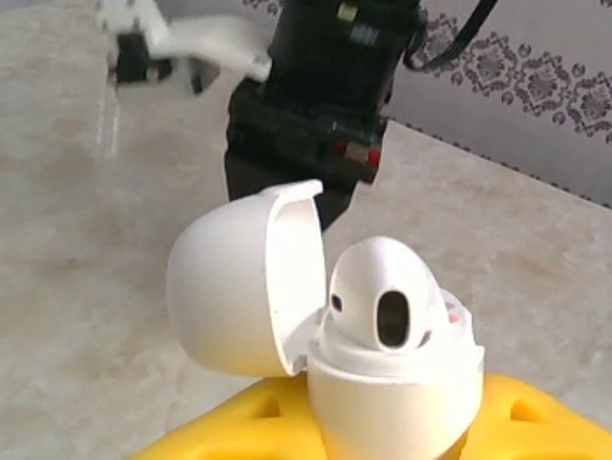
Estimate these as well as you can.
Operator: How much distance separates the camera from the white rounded charging case at [372, 418]?
Robot: I'd say 7.4 centimetres.
Operator: How much distance separates the camera from the spot at [283, 283]?
Robot: I'd say 8.6 centimetres.
Operator: How much distance separates the camera from the spot at [281, 309]?
Robot: I'd say 8.3 centimetres.
Operator: How much distance separates the camera from the spot at [583, 390]?
Robot: I'd say 42.7 centimetres.
Operator: How much distance separates the camera from the spot at [83, 48]?
Robot: I'd say 71.0 centimetres.
